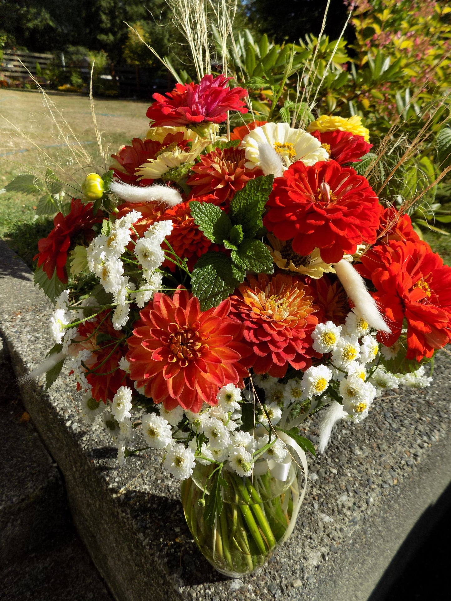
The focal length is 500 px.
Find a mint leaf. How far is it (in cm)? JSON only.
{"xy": [251, 205], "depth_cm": 36.4}
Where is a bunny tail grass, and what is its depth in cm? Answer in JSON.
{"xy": [360, 296], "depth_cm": 34.9}
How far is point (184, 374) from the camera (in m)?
0.344
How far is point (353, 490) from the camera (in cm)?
65.9
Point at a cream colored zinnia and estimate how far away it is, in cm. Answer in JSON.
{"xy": [283, 145], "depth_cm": 41.6}
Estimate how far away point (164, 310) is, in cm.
34.9
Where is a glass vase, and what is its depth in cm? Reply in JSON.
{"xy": [242, 516], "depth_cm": 47.4}
